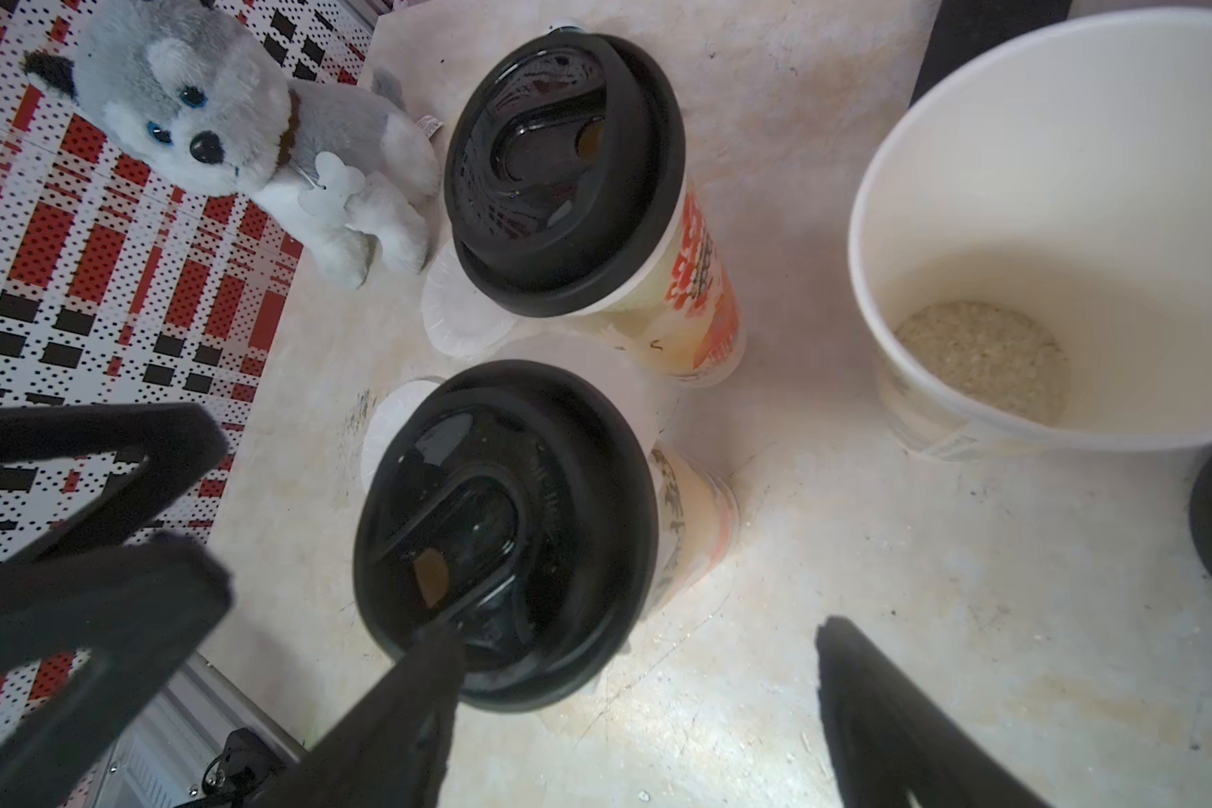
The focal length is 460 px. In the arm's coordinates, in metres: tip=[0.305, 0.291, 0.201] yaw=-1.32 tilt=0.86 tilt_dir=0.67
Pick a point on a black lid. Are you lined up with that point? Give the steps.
Black lid: pixel (504, 529)
Where the gripper would land if lowered vertically: (779, 597)
Offset right in the image ≈ -0.040 m
Offset up in the image ≈ 0.026 m
Image right, in the arm's axes = (cos(yaw), sin(yaw)) = (cos(-1.32), sin(-1.32)) = (0.248, -0.969)
Image up, in the arm's axes = (-sin(yaw), cos(yaw)) = (0.969, 0.248)
Move = offset right × image right + offset up × image up = -0.040 × (0.248, -0.969) + 0.026 × (0.969, 0.248) = (0.015, 0.045) m
New position = tip + move = (0.305, 0.291) + (0.015, 0.045) = (0.320, 0.336) m
Distance to move = √(0.015² + 0.045²) = 0.047 m
Lined up (within 0.02 m)? 0.047 ≥ 0.02, so no
